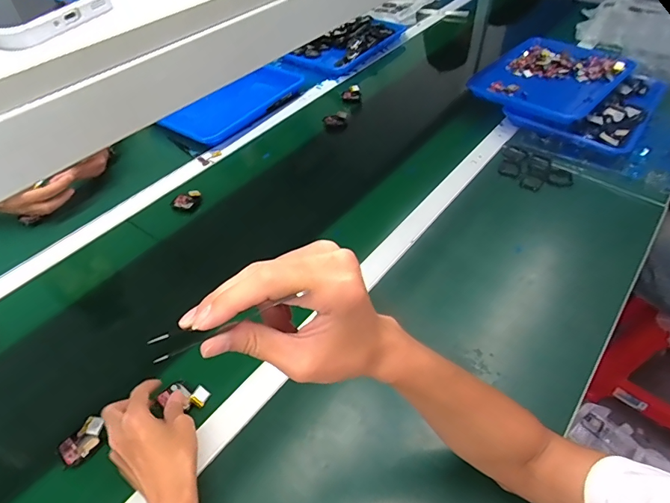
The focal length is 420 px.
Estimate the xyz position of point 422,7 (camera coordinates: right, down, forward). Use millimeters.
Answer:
(280, -777, 1351)

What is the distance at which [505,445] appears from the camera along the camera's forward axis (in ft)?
1.239

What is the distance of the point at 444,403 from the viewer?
33.6 cm

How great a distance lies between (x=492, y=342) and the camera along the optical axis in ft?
1.853

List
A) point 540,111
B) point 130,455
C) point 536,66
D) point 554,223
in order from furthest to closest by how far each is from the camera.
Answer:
point 536,66 → point 540,111 → point 554,223 → point 130,455

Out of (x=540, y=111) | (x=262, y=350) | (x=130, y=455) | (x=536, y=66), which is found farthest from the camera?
(x=536, y=66)

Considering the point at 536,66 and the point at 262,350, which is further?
the point at 536,66

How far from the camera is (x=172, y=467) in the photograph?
16.03 inches

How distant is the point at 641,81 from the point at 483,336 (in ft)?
2.450

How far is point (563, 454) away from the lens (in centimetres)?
37.9

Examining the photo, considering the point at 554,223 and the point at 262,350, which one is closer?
the point at 262,350

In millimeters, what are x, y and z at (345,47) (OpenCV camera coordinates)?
(30, -557, 1160)

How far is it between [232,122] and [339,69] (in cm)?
30.3

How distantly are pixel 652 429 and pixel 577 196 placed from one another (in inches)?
31.40

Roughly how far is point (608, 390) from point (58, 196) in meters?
1.357

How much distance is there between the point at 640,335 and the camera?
1.035m

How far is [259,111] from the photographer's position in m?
1.097

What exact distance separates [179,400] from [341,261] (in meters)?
0.350

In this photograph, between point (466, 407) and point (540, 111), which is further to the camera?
point (540, 111)

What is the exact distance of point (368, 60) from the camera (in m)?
1.164

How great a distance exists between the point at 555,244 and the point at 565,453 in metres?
0.402

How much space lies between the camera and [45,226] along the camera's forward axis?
0.806 meters

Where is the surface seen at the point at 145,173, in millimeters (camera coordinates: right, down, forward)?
(-387, -160, 867)
